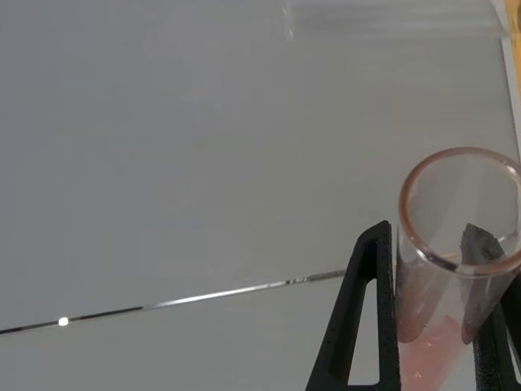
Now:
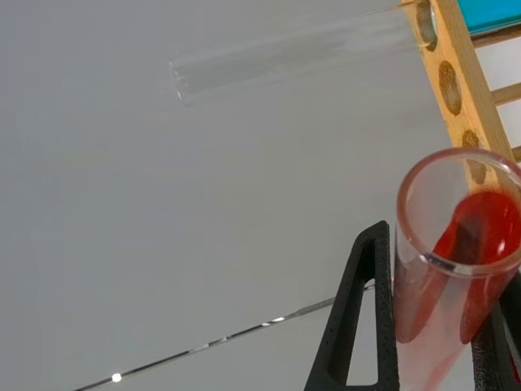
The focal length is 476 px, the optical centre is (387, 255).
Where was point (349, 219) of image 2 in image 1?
[375, 194]
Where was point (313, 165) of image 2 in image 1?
[348, 135]
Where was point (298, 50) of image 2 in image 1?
[412, 15]
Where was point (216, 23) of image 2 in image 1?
out of view
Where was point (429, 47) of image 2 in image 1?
out of view
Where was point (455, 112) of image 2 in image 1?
out of view
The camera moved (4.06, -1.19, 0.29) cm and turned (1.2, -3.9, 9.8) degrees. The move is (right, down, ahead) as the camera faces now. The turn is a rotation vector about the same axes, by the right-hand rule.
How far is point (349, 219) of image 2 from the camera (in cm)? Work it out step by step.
In image 1: (375, 194)
Lens distortion: small
With the camera's turn undone = (375, 194) rotated by (-1.2, 3.9, -9.8) degrees = (398, 204)
Shift in x = 398 - 349 = 49 px
Pixels from centre = 398 - 387 = 11 px
Depth = (focal length × move right - pixels from centre × move ahead) / shift = (476 × 4.06 - 11 × 0.29) / 49 = (1932.56 - 3.19) / 49 = 1929.37 / 49 = 39.4 cm
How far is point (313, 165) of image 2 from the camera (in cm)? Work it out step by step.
In image 1: (348, 135)
Lens distortion: small
With the camera's turn undone = (348, 135) rotated by (-1.2, 3.9, -9.8) degrees = (362, 152)
Shift in x = 362 - 313 = 49 px
Pixels from centre = 362 - 387 = -25 px
Depth = (focal length × move right - pixels from centre × move ahead) / shift = (476 × 4.06 - (-25) × 0.29) / 49 = (1932.56 - (-7.25)) / 49 = 1939.81 / 49 = 39.6 cm
